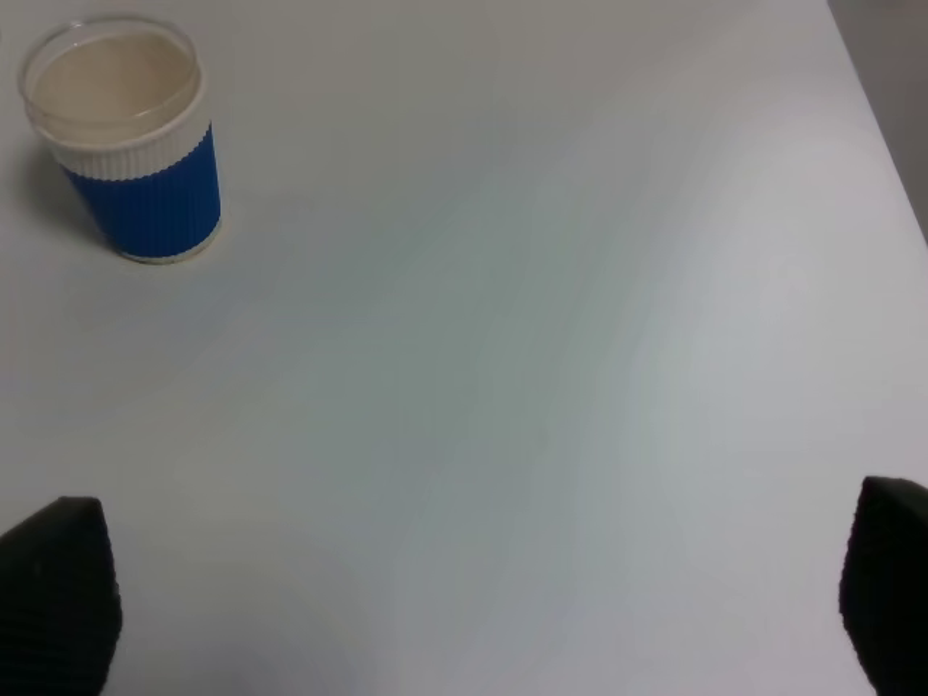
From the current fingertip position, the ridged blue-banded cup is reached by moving 155 millimeters to the left, 36 millimeters up and 302 millimeters forward.
